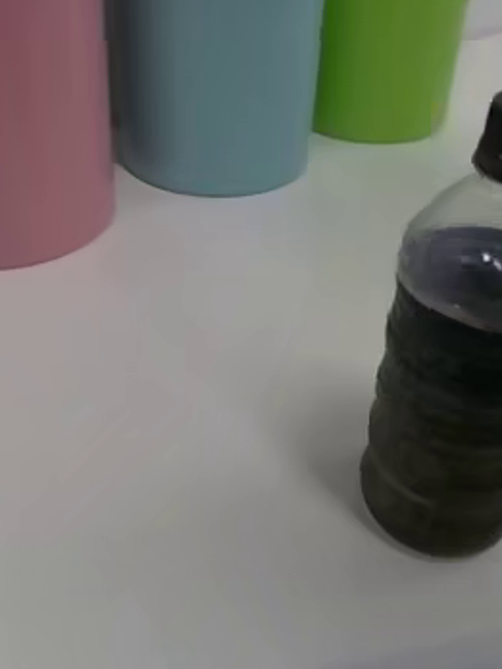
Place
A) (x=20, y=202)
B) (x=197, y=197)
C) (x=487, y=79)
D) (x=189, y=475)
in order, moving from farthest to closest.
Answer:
(x=487, y=79)
(x=197, y=197)
(x=20, y=202)
(x=189, y=475)

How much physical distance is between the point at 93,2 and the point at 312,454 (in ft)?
0.93

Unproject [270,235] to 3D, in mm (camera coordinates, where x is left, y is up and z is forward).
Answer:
(-13, 69, 517)

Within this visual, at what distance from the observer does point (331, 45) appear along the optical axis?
594 mm

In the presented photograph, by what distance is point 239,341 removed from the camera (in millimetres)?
423

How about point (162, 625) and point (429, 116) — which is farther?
point (429, 116)

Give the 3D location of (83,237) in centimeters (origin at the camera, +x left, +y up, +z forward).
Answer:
(10.9, 6.4, 49.5)

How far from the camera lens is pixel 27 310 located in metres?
0.45

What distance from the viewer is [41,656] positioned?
27.8 cm

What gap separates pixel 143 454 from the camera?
0.35 meters

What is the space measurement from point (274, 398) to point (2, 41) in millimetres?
234

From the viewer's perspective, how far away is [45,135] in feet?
1.43

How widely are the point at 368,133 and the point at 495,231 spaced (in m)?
0.42

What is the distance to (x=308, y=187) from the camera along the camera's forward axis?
0.58 meters

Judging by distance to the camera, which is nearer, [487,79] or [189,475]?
[189,475]

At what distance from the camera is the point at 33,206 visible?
457 mm

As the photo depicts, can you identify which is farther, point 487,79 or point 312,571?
point 487,79

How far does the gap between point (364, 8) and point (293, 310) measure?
274 mm

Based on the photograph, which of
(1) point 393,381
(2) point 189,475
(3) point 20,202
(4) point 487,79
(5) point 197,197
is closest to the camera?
(1) point 393,381

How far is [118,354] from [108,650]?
17.0 centimetres

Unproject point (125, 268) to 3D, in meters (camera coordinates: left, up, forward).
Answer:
(0.079, 0.043, 0.483)

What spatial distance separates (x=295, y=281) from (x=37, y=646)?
0.26 meters

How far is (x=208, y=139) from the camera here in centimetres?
52.8
